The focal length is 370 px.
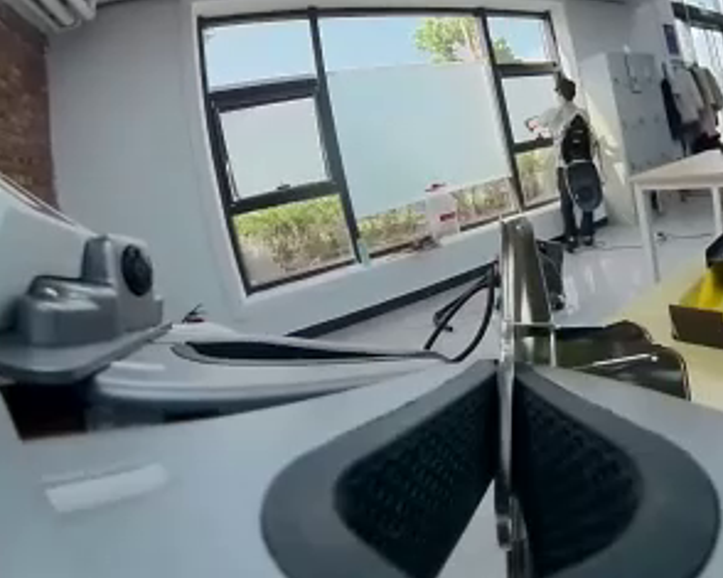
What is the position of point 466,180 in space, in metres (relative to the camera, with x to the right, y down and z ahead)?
(2.737, -2.891, 9.628)

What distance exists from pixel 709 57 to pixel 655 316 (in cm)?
1844.0

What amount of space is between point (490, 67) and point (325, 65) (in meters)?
4.637

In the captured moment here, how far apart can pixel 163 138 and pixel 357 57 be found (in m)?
4.892

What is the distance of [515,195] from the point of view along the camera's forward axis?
32.690 ft

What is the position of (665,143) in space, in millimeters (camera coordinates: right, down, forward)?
(9102, -4111, 8240)

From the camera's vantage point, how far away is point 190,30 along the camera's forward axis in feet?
23.589

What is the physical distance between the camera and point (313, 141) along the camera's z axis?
8.876 metres

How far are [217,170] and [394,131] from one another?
14.155 feet

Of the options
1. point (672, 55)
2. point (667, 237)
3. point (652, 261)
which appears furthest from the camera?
point (672, 55)

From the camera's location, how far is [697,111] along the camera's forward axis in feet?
27.348

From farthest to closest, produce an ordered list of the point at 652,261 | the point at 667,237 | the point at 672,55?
the point at 672,55
the point at 667,237
the point at 652,261

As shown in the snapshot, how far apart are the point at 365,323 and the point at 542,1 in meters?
10.494

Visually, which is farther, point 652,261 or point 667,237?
point 667,237

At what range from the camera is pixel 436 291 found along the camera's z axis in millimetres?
9443

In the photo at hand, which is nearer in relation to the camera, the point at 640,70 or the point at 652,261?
the point at 652,261

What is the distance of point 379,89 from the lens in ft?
28.650

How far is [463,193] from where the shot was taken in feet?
31.744

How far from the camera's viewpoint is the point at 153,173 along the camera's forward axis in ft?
25.831

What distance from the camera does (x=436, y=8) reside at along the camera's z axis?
8344 mm

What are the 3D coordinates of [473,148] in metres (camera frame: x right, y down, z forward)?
(2.934, -3.806, 9.480)

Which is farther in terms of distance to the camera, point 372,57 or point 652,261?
point 372,57

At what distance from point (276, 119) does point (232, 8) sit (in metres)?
2.834
